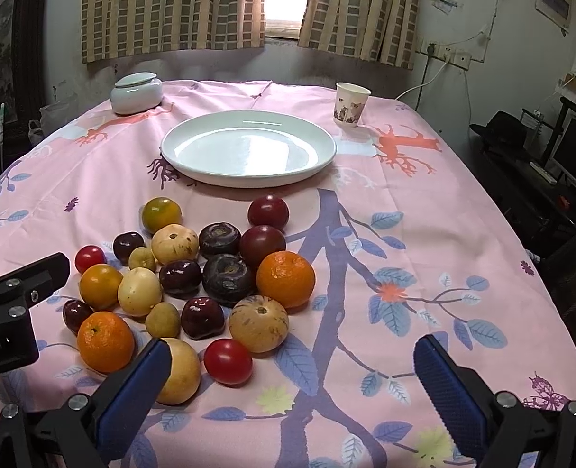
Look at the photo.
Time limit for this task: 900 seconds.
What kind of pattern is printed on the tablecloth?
Leaves and branching coral-like shapes
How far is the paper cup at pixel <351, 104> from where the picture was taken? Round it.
about 21 inches
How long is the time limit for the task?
The time limit is 900 seconds.
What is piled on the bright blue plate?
Nothing; the plate is white and empty.
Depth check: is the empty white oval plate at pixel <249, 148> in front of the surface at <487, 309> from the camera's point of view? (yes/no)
no
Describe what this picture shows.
Black gripper fingers hover over a table with a pink patterned cloth, on which sit a cluster of round fruit-like objects, an empty oval plate, a small lidded jar and a cup.
